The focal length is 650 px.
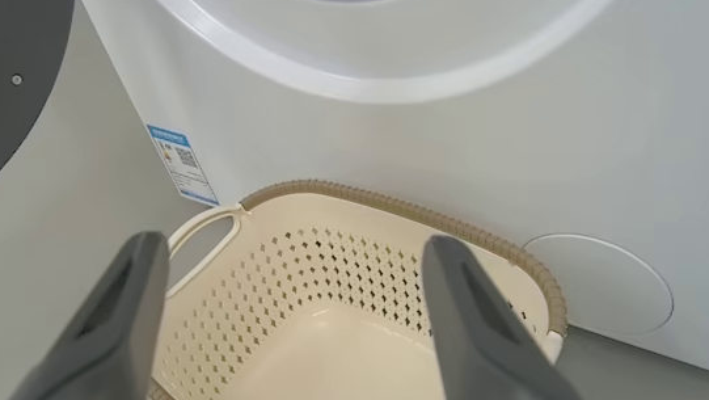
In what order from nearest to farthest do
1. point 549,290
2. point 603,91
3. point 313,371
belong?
point 603,91, point 549,290, point 313,371

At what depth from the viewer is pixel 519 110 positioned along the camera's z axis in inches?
15.52

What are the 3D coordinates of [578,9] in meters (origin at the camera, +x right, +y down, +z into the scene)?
(0.115, -0.099, 0.340)

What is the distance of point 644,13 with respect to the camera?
317mm

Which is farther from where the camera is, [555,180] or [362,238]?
[362,238]

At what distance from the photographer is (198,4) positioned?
49.8 cm

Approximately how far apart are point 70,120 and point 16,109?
1.703 feet

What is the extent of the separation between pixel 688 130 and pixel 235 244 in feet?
1.08

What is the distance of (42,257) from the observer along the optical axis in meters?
0.72

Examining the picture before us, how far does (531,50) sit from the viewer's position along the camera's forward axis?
36.6cm

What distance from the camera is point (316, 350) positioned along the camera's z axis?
56.8 centimetres

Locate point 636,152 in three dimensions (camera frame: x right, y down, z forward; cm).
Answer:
(15.4, -2.7, 37.3)

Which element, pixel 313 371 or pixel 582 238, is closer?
pixel 582 238

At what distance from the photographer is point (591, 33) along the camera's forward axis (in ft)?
1.11

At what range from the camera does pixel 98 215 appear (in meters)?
0.76

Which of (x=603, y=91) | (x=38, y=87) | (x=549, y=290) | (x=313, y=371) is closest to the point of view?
(x=603, y=91)

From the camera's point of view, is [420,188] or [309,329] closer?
[420,188]

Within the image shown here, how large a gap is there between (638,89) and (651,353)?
0.23 metres

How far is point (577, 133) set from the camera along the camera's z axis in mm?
384

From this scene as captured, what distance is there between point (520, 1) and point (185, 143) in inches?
15.14

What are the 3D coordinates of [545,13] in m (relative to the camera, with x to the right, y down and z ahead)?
(0.103, -0.101, 0.355)

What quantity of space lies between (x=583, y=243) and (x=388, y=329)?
0.19 m

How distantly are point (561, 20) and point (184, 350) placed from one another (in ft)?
1.16
